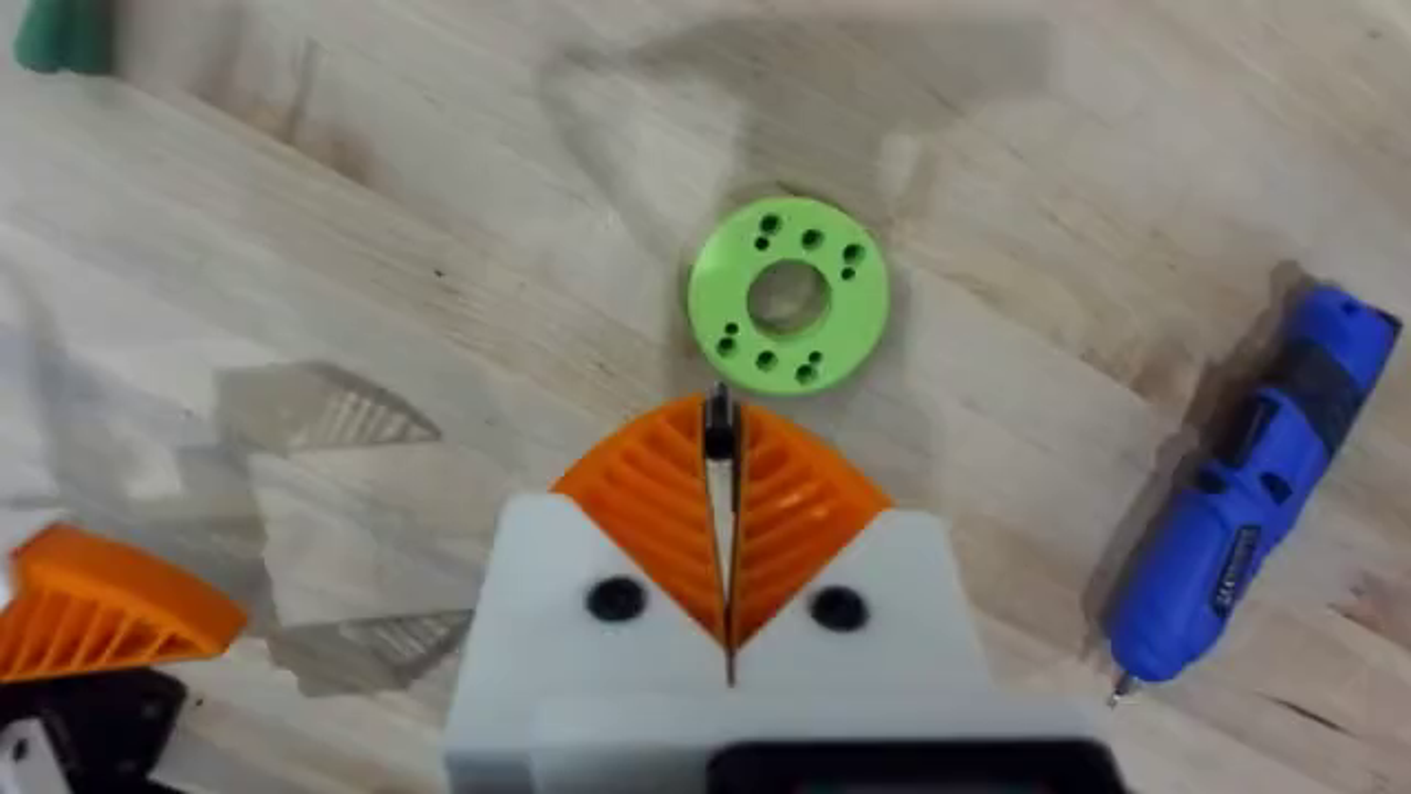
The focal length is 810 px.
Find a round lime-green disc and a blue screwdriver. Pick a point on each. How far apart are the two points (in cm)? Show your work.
Round lime-green disc: pixel (790, 228), depth ≈ 34.4 cm
Blue screwdriver: pixel (1231, 514), depth ≈ 37.1 cm
Gap across the image ≈ 24.2 cm
Depth gap = 37.1 - 34.4 = 2.7 cm
Distance = √(gap across the image² + depth gap²) = √(24.2² + 2.7²) = 24.4 cm
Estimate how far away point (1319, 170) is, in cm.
36.2
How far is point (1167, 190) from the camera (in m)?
0.363
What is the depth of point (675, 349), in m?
0.380
